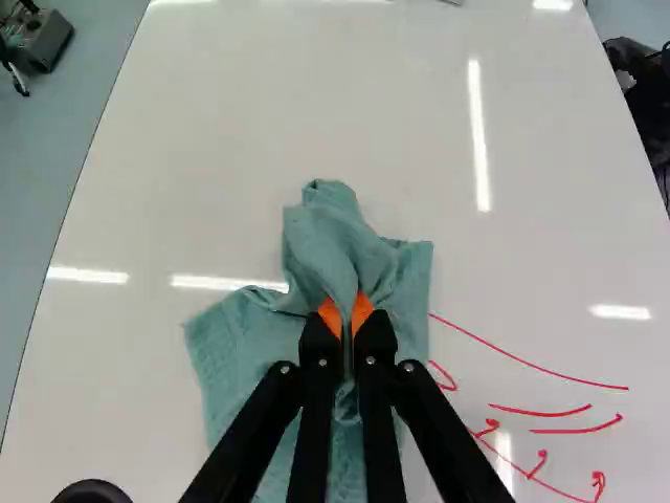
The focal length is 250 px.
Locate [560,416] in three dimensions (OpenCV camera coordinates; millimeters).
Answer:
(166, 120, 189)

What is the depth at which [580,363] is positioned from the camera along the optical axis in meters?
0.20

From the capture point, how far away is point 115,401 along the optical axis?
0.628 feet

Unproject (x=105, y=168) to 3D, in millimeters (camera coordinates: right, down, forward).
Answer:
(-248, -96, 250)

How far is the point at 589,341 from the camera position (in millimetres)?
204

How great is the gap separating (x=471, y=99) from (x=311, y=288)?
27.1 centimetres

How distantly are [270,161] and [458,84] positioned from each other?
0.23m

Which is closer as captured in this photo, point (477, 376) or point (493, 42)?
point (477, 376)

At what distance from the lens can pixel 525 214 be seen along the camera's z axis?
0.23 metres

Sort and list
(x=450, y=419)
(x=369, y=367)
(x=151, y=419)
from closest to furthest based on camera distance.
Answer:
(x=450, y=419), (x=369, y=367), (x=151, y=419)

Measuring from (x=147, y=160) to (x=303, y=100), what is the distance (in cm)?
17.5

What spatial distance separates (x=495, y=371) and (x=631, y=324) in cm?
13.1

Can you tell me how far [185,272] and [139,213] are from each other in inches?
3.19

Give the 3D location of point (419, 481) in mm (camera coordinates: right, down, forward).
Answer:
(53, 159, 177)

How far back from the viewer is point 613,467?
17.8cm

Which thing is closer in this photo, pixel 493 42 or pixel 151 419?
pixel 151 419

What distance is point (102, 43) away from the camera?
137.1 centimetres

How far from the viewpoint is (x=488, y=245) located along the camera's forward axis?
22.7 centimetres

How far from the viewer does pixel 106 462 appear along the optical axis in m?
0.18

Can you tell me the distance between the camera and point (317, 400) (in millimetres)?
107

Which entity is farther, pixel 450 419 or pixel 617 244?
pixel 617 244

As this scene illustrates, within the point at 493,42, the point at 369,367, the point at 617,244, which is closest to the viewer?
the point at 369,367

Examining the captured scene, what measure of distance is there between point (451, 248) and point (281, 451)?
208mm
